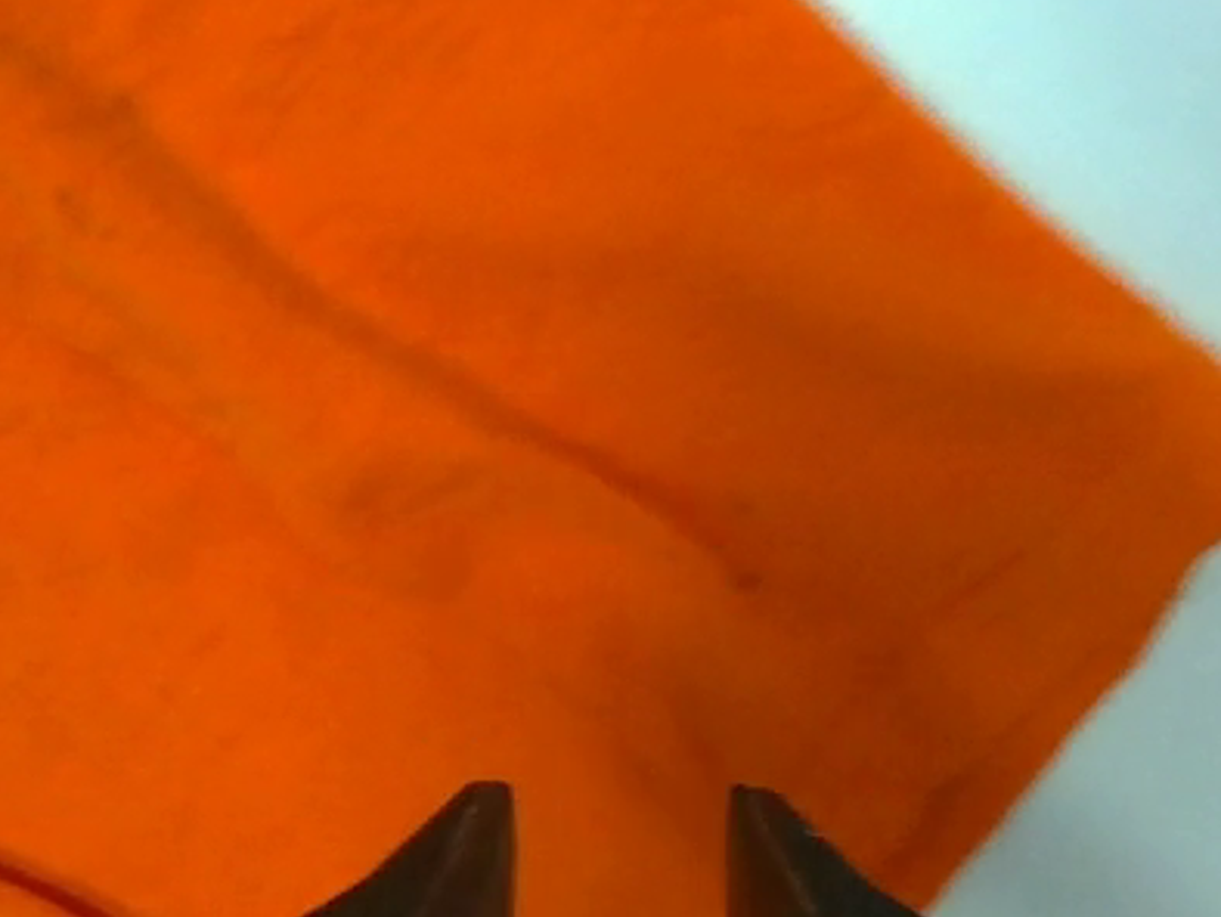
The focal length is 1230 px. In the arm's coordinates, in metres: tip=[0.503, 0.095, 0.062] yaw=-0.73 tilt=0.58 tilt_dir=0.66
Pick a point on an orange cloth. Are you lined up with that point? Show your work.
Orange cloth: pixel (255, 460)
Going straight down, the gripper lands at: (583, 679)
Offset right in the picture ≈ -0.047 m
Offset up in the picture ≈ 0.038 m
Picture right, in the arm's axes = (cos(yaw), sin(yaw)) = (cos(-0.73), sin(-0.73)) = (0.745, -0.667)
Picture up, in the arm's axes = (-sin(yaw), cos(yaw)) = (0.667, 0.745)
Move = offset right · picture right + offset up · picture up = -0.047 · (0.745, -0.667) + 0.038 · (0.667, 0.745) = (-0.010, 0.060) m
Goal = tip + move = (0.503, 0.095) + (-0.010, 0.060) = (0.493, 0.155) m
Distance to move = √((-0.010)² + 0.060²) = 0.061 m
Lined up (within 0.02 m)? 0.061 ≥ 0.02, so no
